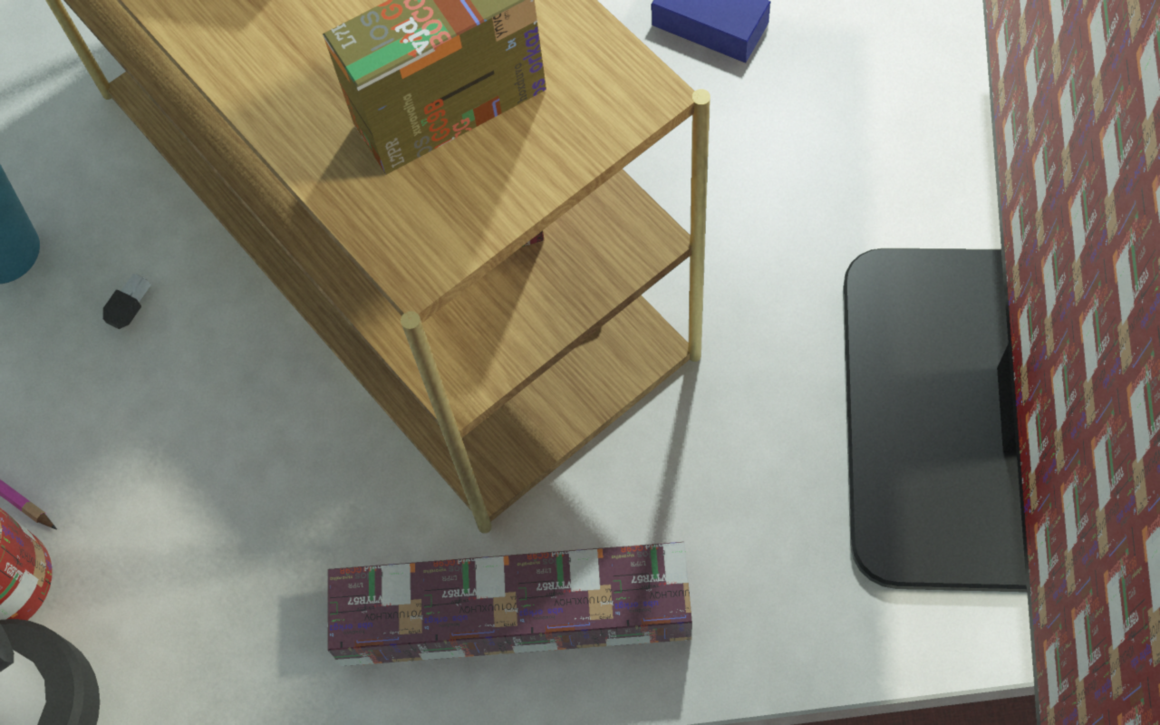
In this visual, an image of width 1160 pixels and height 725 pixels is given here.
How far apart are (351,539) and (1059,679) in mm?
418

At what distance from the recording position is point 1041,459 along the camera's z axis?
78.6 cm

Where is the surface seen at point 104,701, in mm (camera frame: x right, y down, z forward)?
(-276, 197, 912)

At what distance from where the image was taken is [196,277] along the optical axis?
1.022 metres

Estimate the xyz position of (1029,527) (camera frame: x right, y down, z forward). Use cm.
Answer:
(23.2, 8.5, 81.1)

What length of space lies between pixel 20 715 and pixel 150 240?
32.8 cm

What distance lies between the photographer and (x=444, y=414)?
0.767 m

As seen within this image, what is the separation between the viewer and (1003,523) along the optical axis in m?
0.915

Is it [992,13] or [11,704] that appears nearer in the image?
[11,704]

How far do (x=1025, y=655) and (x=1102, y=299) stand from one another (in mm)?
292

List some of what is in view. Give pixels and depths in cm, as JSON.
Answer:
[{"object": "box", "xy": [434, 70], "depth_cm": 66.3}, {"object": "plug", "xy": [125, 302], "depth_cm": 100.5}]

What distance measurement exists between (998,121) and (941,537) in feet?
0.798

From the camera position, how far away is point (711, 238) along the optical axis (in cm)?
101.2

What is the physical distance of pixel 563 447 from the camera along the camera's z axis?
3.115 feet

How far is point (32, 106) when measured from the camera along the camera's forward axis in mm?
1083

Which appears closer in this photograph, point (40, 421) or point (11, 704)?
point (11, 704)

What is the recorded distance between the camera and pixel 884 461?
0.934 m

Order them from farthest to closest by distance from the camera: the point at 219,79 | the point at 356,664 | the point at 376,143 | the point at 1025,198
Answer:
the point at 356,664 → the point at 1025,198 → the point at 219,79 → the point at 376,143
